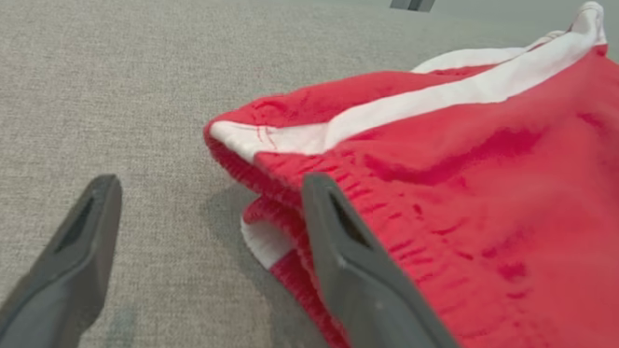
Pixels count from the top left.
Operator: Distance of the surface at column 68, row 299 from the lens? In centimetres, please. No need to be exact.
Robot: 7 centimetres
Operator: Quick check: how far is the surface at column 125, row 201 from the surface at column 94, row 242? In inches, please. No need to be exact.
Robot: 3 inches
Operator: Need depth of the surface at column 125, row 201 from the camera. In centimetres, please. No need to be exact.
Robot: 16 centimetres
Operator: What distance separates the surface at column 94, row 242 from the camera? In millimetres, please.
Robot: 77 millimetres
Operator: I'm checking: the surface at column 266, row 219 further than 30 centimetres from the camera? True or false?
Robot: false
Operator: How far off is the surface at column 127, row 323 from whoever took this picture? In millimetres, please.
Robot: 129 millimetres
